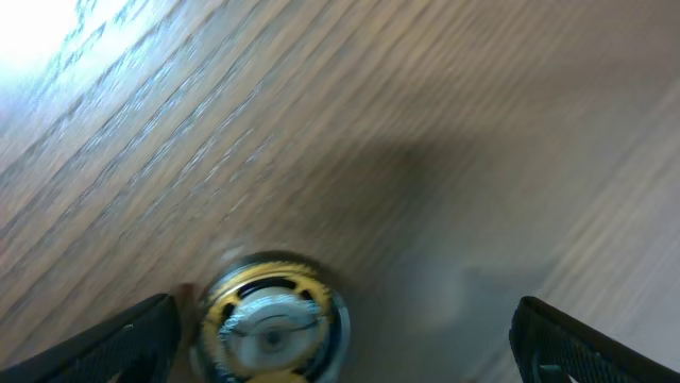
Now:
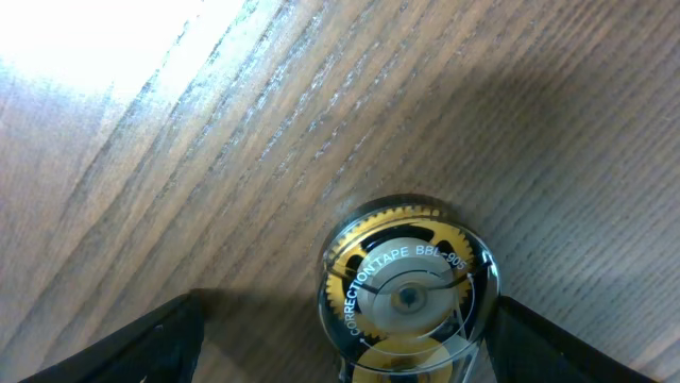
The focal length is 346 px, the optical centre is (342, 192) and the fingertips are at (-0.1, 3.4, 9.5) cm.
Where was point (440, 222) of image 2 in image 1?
[303, 275]
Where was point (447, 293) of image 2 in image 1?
[307, 333]
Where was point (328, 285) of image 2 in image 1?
[203, 331]
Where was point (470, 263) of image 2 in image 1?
[325, 307]
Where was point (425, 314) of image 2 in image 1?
[288, 352]
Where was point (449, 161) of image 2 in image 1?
[310, 223]
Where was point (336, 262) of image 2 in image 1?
[209, 310]
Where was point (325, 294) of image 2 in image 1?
[201, 339]
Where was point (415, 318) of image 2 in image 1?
[279, 356]
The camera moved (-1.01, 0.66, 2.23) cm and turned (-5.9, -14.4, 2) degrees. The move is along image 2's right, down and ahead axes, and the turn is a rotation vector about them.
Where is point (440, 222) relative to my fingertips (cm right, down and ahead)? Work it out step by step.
In image 1: (303, 275)
Lens distortion: small
Corrected for the turn = (303, 275) rotated by (5.9, 14.4, -2) degrees = (393, 238)
Shift in x = 393 - 440 = -47 px
Pixels from centre = 393 - 342 = 51 px
Depth = (focal length * move right - pixels from centre * move ahead) / shift = (346 * (-1.01) - 51 * 2.23) / (-47) = (-349.46 - 113.73) / (-47) = -463.19 / (-47) = 9.9 cm
Right of the camera = (x - centre x) * depth / focal length = (440 - 342) * 9.9 / 346 = 2.8 cm
Down from the camera = (y - centre y) * depth / focal length = (222 - 192) * 9.9 / 346 = 0.9 cm
From the fingertips = (right, down, depth) - fingertips = (2.8, 0.9, 9.9) - (-0.1, 3.4, 9.5) = (2.9, -2.5, 0.4) cm
Between the fingers? no
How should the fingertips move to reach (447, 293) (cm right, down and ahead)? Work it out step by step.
In image 1: (307, 333)
Lens distortion: small
Corrected for the turn = (307, 333) rotated by (5.9, 14.4, -2) degrees = (398, 293)
Shift in x = 398 - 447 = -49 px
Pixels from centre = 398 - 342 = 56 px
Depth = (focal length * move right - pixels from centre * move ahead) / shift = (346 * (-1.01) - 56 * 2.23) / (-49) = (-349.46 - 124.88) / (-49) = -474.34 / (-49) = 9.7 cm
Right of the camera = (x - centre x) * depth / focal length = (447 - 342) * 9.7 / 346 = 2.9 cm
Down from the camera = (y - centre y) * depth / focal length = (293 - 192) * 9.7 / 346 = 2.8 cm
From the fingertips = (right, down, depth) - fingertips = (2.9, 2.8, 9.7) - (-0.1, 3.4, 9.5) = (3.0, -0.6, 0.2) cm
Between the fingers? maybe
